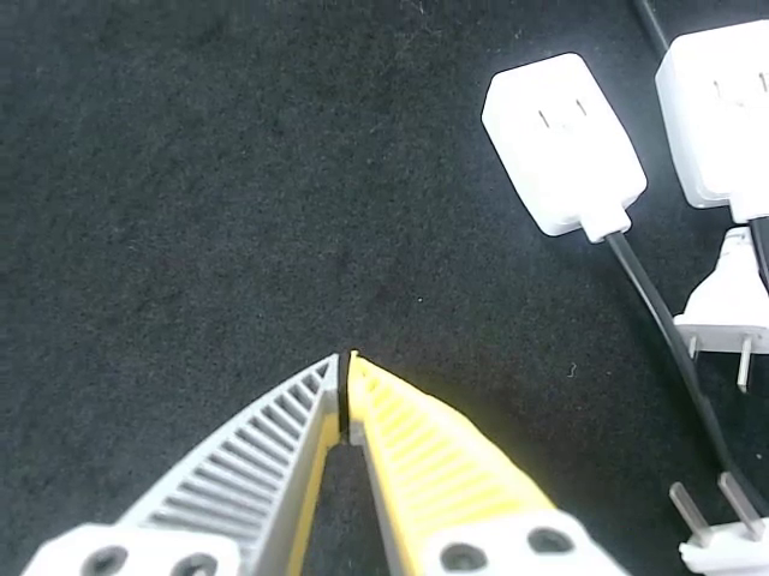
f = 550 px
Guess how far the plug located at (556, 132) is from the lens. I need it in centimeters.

16

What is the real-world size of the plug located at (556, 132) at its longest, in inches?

2

